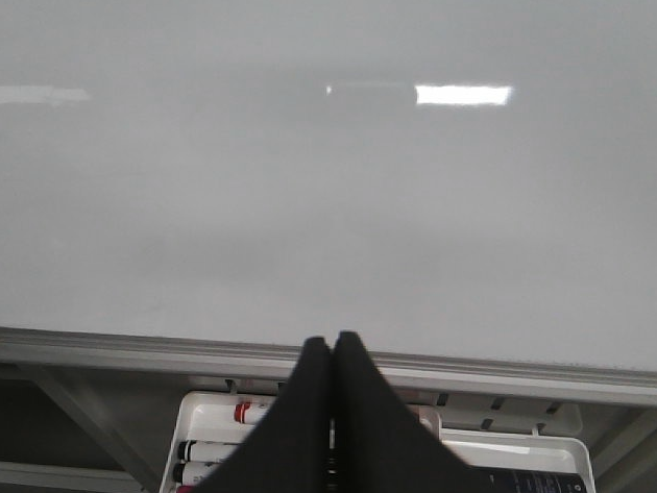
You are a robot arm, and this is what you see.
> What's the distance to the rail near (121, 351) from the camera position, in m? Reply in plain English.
The rail near (121, 351) lies at roughly 0.283 m from the camera.
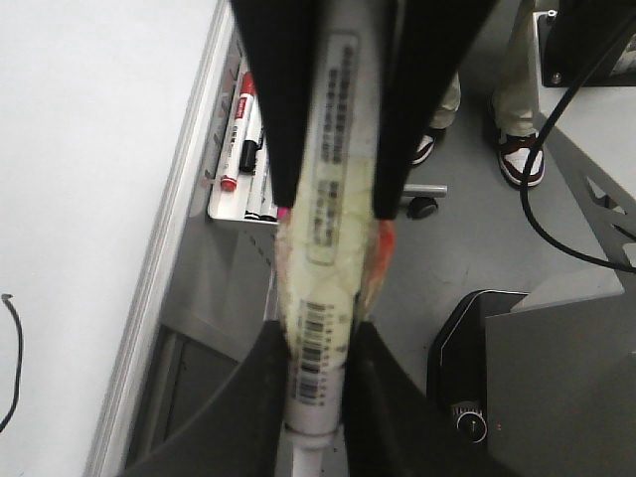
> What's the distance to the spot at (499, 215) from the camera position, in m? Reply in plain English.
The spot at (499, 215) lies at roughly 1.254 m from the camera.
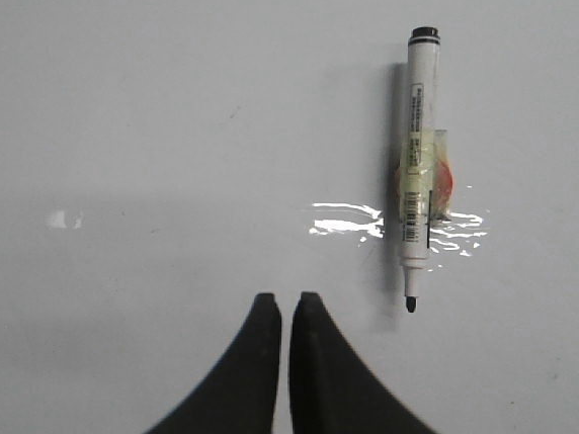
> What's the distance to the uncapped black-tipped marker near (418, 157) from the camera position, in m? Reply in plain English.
The uncapped black-tipped marker near (418, 157) lies at roughly 0.237 m from the camera.
